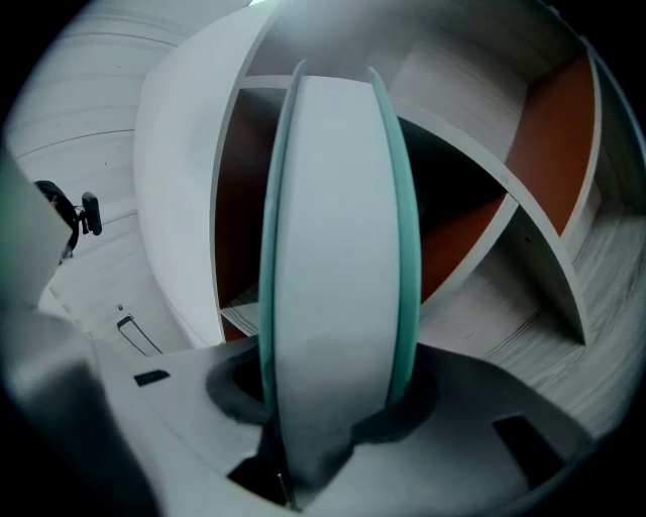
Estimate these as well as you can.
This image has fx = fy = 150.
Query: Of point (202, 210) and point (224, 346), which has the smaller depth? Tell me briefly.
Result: Comparing point (202, 210) with point (224, 346), the nearer to the camera is point (224, 346).
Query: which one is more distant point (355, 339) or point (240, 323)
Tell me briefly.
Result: Depth comparison of point (355, 339) and point (240, 323): the farther is point (240, 323).
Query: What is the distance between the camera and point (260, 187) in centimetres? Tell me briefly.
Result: Measured from the camera, point (260, 187) is 18.2 cm away.
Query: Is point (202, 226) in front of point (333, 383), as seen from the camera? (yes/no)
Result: no
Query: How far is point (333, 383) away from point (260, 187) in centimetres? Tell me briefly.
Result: The 3D distance between point (333, 383) and point (260, 187) comes to 21.4 cm.
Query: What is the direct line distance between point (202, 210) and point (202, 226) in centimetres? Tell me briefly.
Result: Measured in 3D, the distance from point (202, 210) to point (202, 226) is 5.2 cm.
